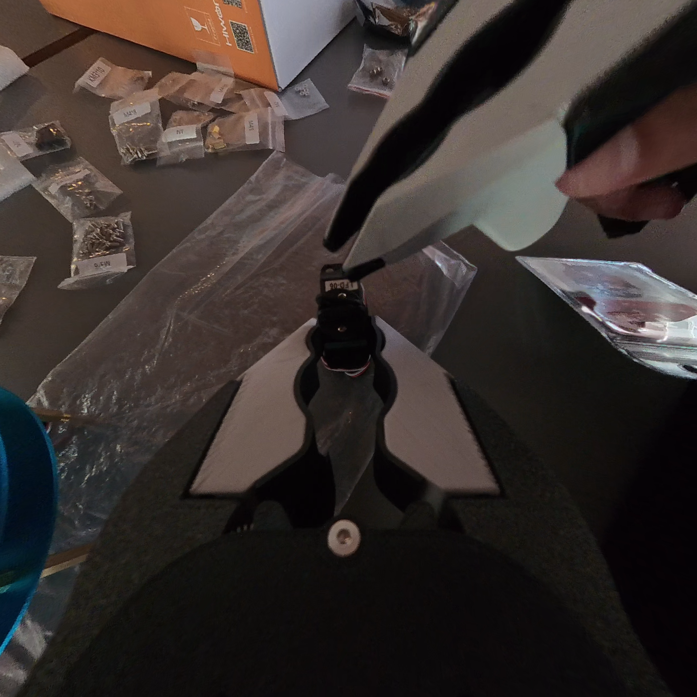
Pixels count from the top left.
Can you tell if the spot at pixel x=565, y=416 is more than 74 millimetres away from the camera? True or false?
True.
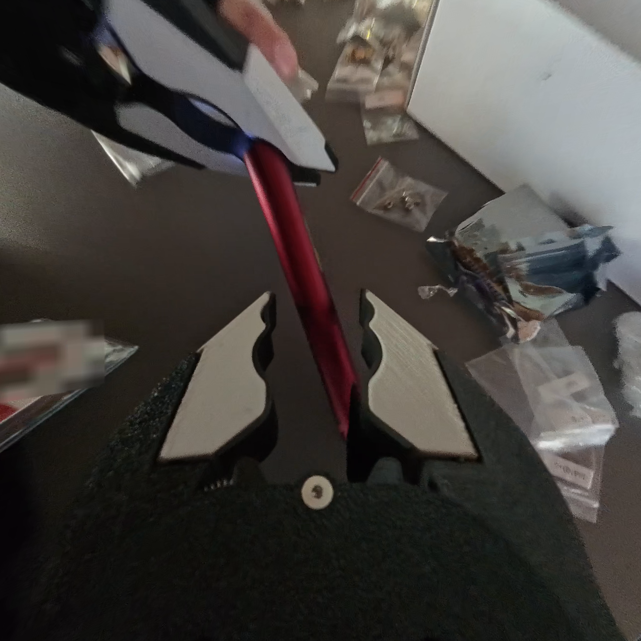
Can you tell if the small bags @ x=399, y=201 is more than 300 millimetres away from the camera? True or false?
False.
